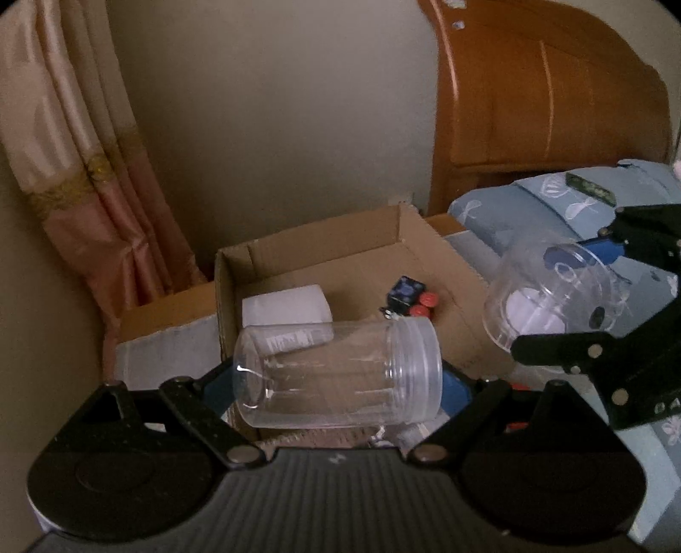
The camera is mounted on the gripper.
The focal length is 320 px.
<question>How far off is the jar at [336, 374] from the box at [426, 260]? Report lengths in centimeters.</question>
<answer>Around 30.6 cm.</answer>
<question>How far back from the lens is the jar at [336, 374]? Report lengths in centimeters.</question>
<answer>Around 11.5 cm.</answer>
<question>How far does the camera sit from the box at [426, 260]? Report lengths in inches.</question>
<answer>Around 15.4 in.</answer>
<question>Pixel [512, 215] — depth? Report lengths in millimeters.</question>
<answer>Around 668 mm.</answer>
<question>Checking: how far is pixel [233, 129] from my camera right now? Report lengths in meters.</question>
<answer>Around 0.682 m.</answer>
